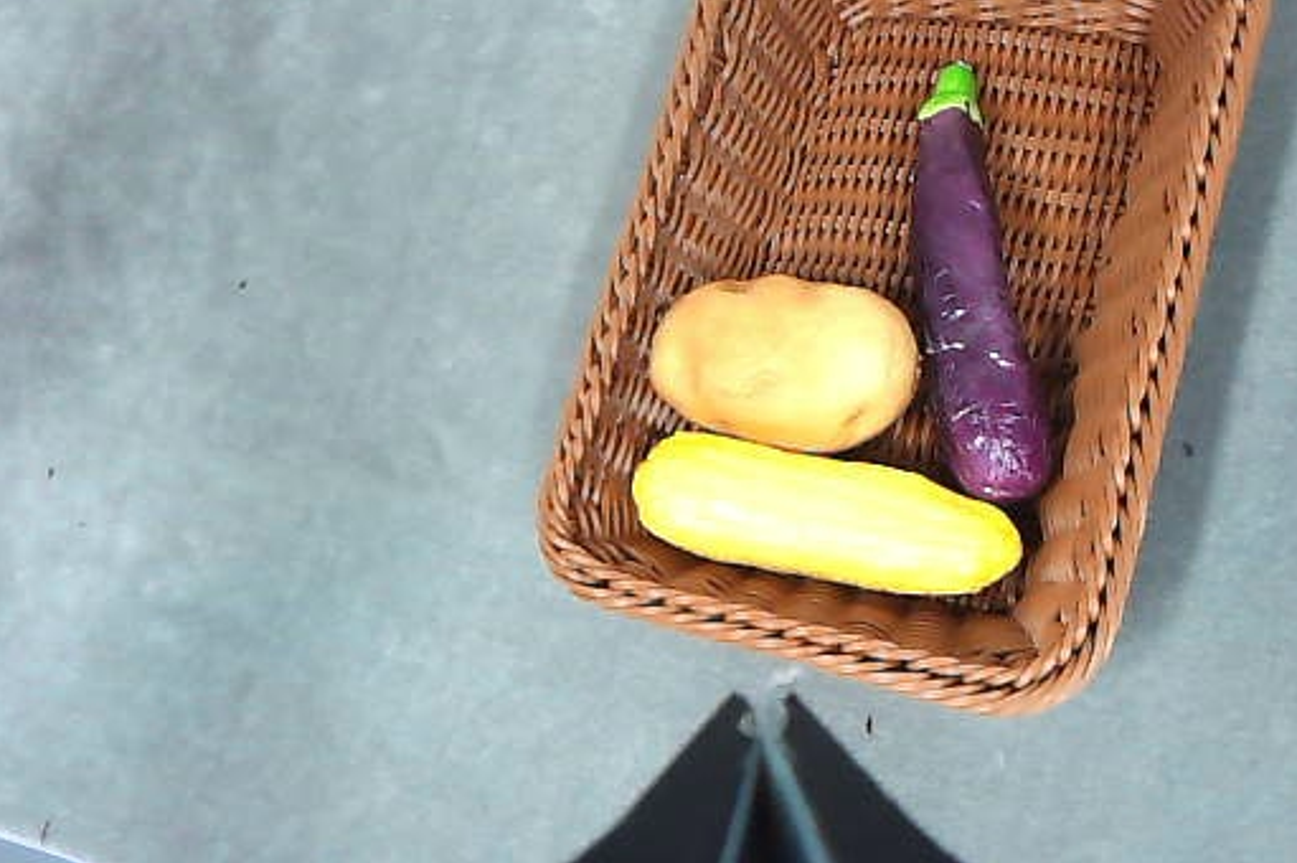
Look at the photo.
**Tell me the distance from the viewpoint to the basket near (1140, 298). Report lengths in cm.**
37cm.

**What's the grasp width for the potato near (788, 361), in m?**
0.05m.

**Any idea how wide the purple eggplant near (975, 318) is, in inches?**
1in.

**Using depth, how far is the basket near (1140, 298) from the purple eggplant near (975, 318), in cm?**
5cm.

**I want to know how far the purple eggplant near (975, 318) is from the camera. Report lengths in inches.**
15in.

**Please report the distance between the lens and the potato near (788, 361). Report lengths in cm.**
37cm.

